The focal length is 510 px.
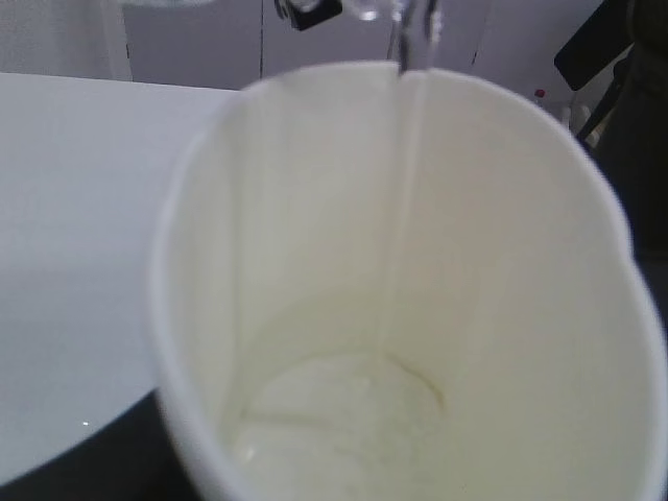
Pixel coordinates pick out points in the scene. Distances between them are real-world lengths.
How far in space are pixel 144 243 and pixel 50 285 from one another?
5.3 cm

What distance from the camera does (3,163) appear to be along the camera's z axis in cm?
34.2

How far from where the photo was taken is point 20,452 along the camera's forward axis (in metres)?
0.20

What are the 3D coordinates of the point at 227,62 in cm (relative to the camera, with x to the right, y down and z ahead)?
(-32.2, -51.6, 155.2)

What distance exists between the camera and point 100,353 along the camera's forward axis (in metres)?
0.24

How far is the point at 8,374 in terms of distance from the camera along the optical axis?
226mm

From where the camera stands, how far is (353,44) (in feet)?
5.23

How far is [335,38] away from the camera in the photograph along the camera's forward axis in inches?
61.76

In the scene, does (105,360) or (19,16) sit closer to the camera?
(105,360)

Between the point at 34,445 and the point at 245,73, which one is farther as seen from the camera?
the point at 245,73

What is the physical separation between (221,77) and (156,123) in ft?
4.12

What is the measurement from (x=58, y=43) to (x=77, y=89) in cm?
90.9

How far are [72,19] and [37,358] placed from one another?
1.24 meters

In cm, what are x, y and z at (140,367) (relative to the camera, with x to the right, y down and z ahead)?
(-8.8, 6.1, 23.6)

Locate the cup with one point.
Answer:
[312, 261]

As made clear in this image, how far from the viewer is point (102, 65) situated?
1.42 m

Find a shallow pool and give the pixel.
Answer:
[343,416]

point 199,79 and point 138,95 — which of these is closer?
point 138,95

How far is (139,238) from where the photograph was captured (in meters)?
0.30
